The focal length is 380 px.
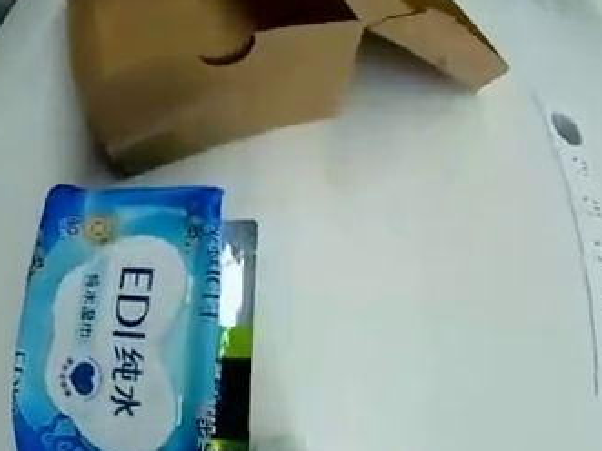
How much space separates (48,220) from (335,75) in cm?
18.4

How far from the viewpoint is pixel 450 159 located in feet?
0.904

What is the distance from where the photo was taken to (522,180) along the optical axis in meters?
0.281

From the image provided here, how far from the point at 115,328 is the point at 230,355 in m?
0.066

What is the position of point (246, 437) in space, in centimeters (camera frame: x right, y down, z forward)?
(-2.9, 11.4, 18.4)

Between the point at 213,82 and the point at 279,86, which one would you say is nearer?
the point at 213,82

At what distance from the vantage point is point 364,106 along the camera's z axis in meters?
0.282

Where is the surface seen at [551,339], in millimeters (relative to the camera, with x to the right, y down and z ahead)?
(189, 73, 235)

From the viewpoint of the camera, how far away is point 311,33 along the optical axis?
18.7 centimetres

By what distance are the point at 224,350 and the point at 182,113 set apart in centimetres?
13.7

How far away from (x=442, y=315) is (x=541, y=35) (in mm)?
417

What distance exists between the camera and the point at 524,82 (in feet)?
1.095

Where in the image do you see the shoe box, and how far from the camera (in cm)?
(211, 40), 29.1 cm

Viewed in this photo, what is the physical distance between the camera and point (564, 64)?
0.372 metres

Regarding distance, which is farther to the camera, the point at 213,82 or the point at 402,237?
the point at 402,237

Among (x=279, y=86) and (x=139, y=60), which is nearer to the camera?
(x=279, y=86)

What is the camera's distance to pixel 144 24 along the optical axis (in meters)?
0.295

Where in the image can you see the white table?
(448, 250)

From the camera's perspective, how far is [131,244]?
0.185 meters
